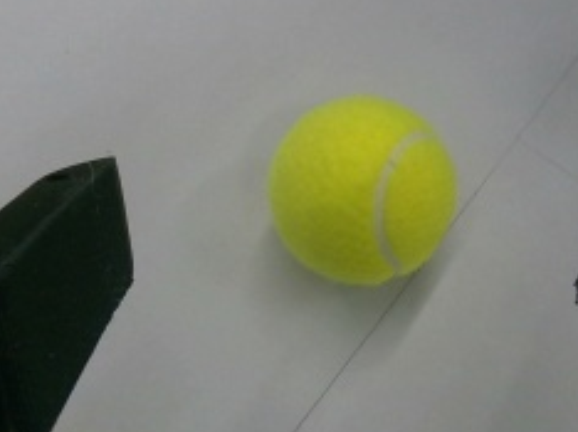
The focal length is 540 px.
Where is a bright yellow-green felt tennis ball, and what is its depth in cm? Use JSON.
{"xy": [361, 176], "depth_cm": 16.4}
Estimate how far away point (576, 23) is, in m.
0.306
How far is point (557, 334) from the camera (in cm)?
21.5
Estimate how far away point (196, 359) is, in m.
0.192
